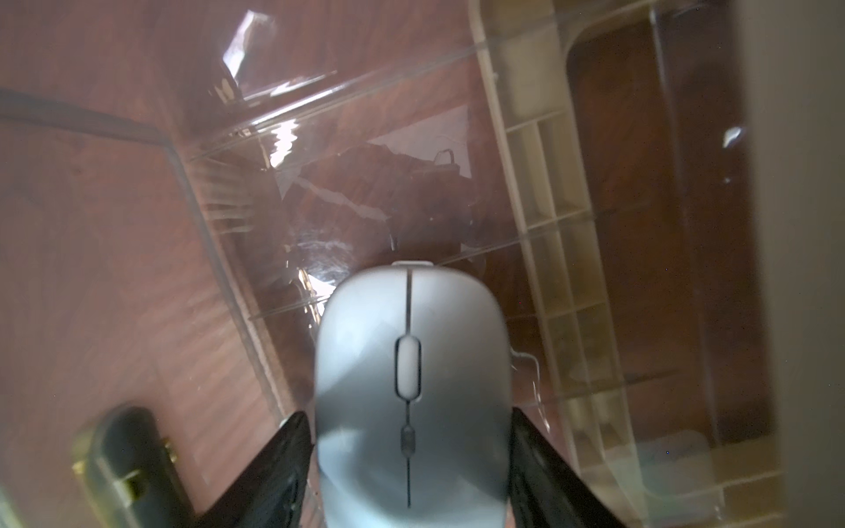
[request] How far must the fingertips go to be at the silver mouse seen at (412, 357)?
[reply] ~35mm
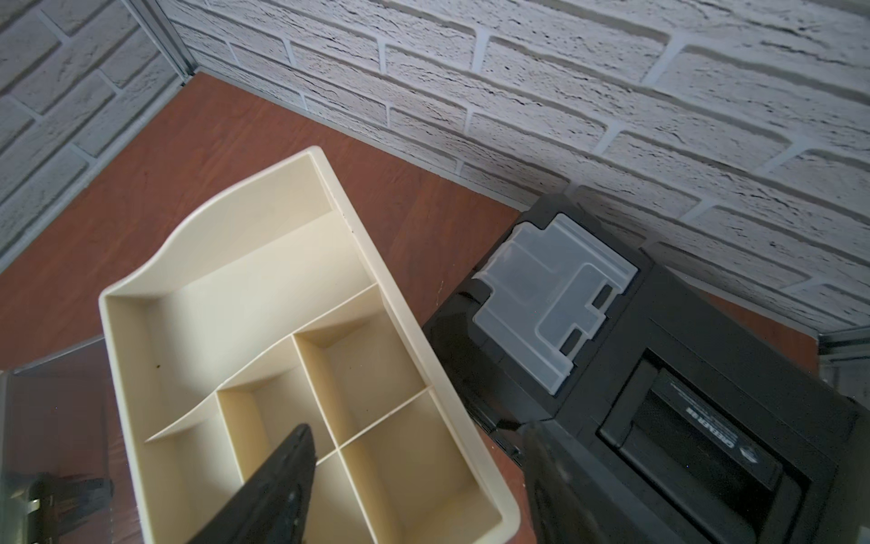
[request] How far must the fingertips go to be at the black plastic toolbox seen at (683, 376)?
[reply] ~235mm
